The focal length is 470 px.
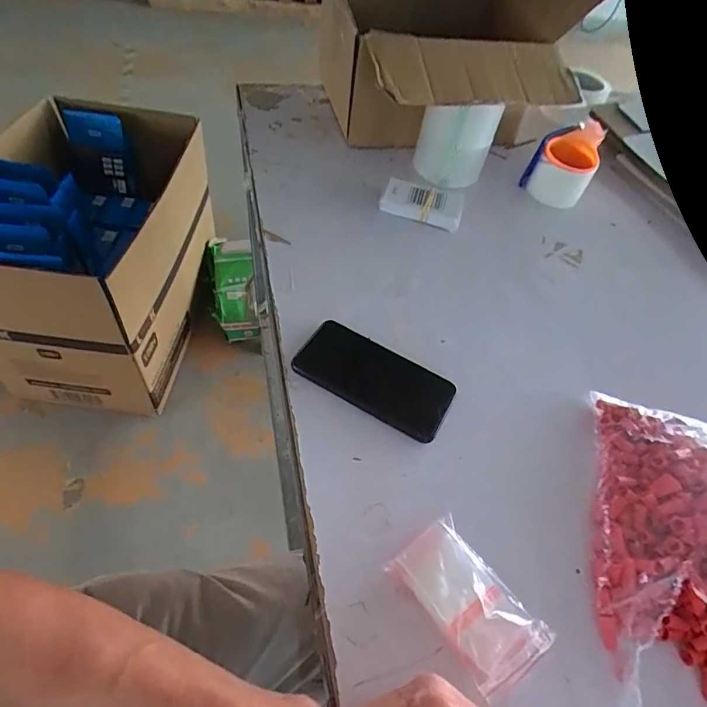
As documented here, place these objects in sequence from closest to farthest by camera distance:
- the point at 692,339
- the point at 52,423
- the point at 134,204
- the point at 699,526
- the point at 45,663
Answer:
the point at 45,663
the point at 699,526
the point at 692,339
the point at 52,423
the point at 134,204

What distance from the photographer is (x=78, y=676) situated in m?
0.27

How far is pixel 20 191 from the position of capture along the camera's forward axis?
1.04 m

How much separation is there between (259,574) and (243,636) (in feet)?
0.20

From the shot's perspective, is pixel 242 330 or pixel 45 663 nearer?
pixel 45 663

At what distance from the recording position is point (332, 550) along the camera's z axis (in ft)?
1.24

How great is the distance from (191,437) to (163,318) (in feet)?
1.06

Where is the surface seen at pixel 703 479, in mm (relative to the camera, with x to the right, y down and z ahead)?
(327, 118, 435)

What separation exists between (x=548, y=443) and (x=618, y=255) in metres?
0.34

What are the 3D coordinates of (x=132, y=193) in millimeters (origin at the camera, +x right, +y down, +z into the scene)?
(-648, -469, 1368)

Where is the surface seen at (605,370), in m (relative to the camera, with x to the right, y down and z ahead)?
(0.317, 0.022, 0.587)

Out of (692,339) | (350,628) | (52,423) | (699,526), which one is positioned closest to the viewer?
(350,628)

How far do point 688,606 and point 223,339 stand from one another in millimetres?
1312

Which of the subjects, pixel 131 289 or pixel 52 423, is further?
pixel 131 289

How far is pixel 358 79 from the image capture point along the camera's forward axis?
2.429ft

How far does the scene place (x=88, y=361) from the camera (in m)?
1.07

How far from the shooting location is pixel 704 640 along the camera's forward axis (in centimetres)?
35.8

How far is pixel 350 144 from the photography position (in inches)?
31.07

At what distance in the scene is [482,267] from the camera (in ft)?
2.03

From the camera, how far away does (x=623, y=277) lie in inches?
25.79

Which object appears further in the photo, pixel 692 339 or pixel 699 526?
pixel 692 339

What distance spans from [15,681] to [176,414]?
104.3 cm

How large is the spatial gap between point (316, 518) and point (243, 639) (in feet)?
0.51
